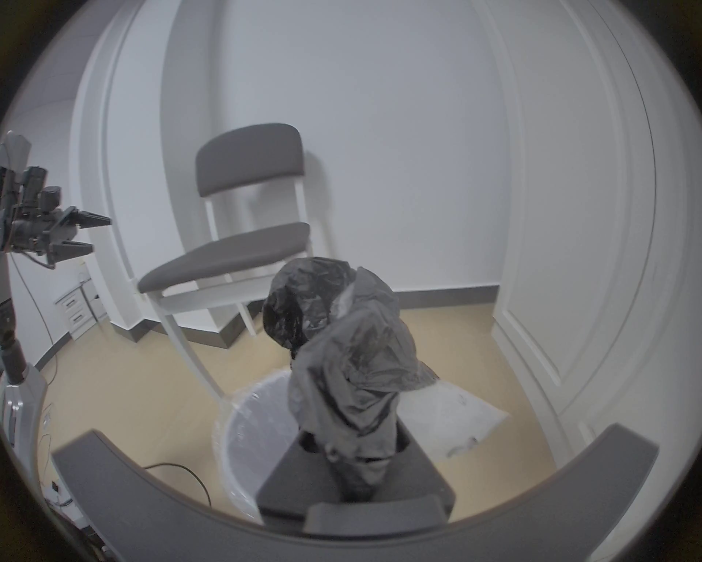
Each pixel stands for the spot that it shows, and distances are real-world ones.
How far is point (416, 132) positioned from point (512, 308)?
65.5 cm

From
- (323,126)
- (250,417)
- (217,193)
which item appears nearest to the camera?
(250,417)

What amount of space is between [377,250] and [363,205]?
184 mm

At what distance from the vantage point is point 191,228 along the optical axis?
0.56m

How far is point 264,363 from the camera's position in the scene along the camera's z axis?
0.62m

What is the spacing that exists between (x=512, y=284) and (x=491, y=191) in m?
0.38

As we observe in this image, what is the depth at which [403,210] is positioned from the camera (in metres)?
0.67

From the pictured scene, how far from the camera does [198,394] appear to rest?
48.8 cm

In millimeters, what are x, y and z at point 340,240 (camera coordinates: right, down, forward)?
(-43, -168, 753)

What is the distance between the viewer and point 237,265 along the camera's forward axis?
0.927 ft

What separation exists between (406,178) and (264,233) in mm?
512

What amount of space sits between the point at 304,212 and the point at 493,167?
0.72 m

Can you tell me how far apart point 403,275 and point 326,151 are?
0.58 m

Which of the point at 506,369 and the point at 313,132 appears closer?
the point at 506,369

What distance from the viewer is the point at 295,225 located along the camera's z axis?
527 mm

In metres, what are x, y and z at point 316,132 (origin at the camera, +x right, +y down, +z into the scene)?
(-0.126, -0.543, 0.574)

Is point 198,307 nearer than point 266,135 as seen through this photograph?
Yes

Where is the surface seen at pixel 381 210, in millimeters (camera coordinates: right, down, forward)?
(113, -266, 681)

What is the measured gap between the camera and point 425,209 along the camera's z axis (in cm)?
65.4

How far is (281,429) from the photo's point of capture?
0.28 m

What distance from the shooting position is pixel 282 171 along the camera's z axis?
539mm

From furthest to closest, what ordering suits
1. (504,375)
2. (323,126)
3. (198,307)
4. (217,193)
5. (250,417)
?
1. (217,193)
2. (323,126)
3. (504,375)
4. (198,307)
5. (250,417)

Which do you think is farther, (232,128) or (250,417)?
(232,128)
